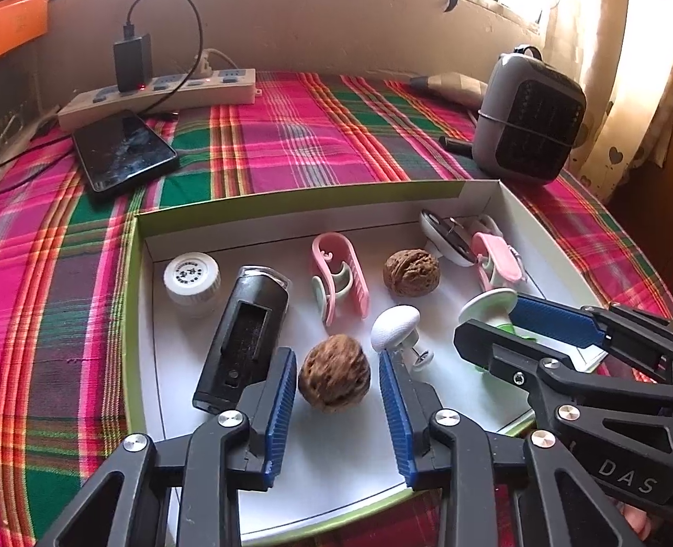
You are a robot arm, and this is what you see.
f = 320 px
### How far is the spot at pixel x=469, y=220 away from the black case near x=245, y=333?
18.4cm

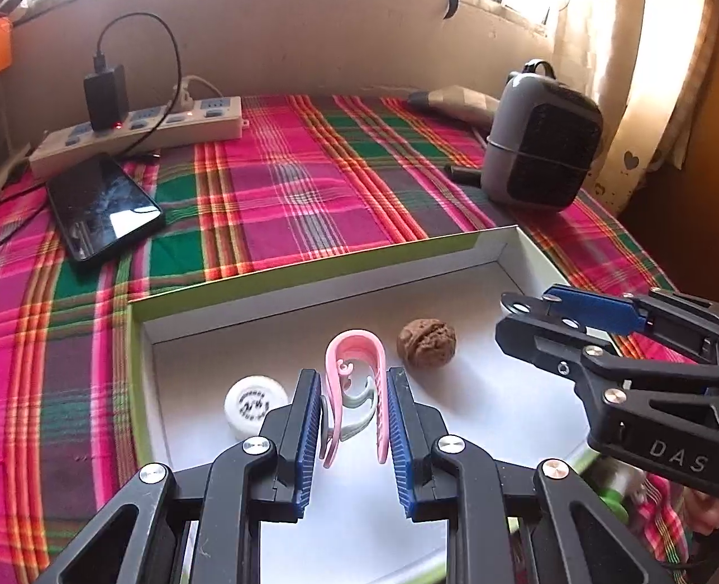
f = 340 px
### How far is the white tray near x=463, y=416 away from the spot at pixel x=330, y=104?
42.2cm

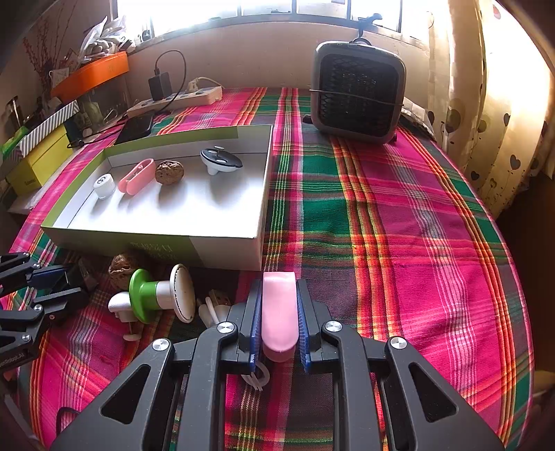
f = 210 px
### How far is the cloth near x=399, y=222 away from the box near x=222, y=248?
14.4cm

